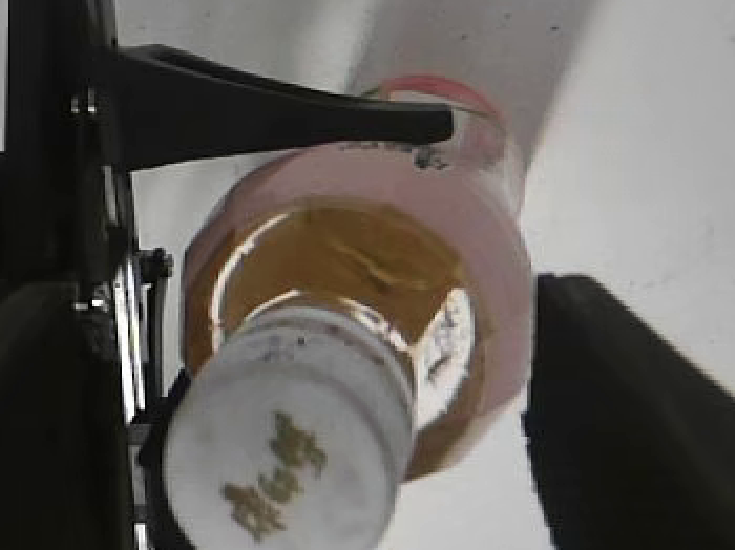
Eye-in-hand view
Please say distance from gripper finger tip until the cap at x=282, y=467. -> That's about 13 mm.
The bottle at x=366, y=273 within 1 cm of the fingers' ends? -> No.
